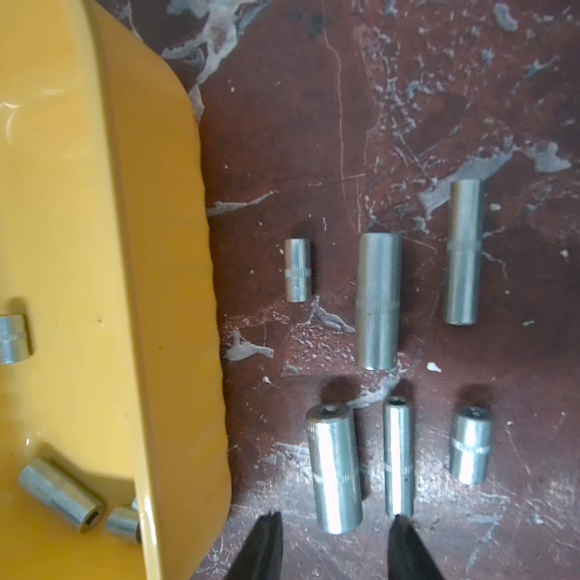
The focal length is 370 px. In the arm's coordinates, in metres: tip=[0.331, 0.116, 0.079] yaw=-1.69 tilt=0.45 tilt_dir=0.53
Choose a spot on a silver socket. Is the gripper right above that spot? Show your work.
Silver socket: at (330, 418)
Spot straight below the gripper: (377, 430)
Gap right in the picture: about -0.016 m
Gap up in the picture: about 0.009 m
Picture right, in the arm's axes = (cos(yaw), sin(yaw)) = (cos(-1.69), sin(-1.69)) = (-0.119, -0.993)
Picture up, in the arm's axes = (-sin(yaw), cos(yaw)) = (0.993, -0.119)
Move = gap right * picture right + gap up * picture up = -0.016 * (-0.119, -0.993) + 0.009 * (0.993, -0.119) = (0.011, 0.015) m
Goal = tip + move = (0.331, 0.116) + (0.011, 0.015) = (0.342, 0.131) m
Distance to move = sqrt(0.011^2 + 0.015^2) = 0.019 m
Lined up (within 0.02 m)? 0.019 < 0.02, so yes
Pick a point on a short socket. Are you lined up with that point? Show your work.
Short socket: at (472, 423)
Spot straight below the gripper: (377, 430)
Gap right in the picture: about 0.037 m
Gap up in the picture: about 0.011 m
Picture right, in the arm's axes = (cos(yaw), sin(yaw)) = (cos(-1.69), sin(-1.69)) = (-0.119, -0.993)
Picture up, in the arm's axes = (-sin(yaw), cos(yaw)) = (0.993, -0.119)
Move = gap right * picture right + gap up * picture up = 0.037 * (-0.119, -0.993) + 0.011 * (0.993, -0.119) = (0.007, -0.038) m
Goal = tip + move = (0.331, 0.116) + (0.007, -0.038) = (0.338, 0.078) m
Distance to move = sqrt(0.007^2 + (-0.038)^2) = 0.039 m
Lined up (within 0.02 m)? 0.039 >= 0.02, so no
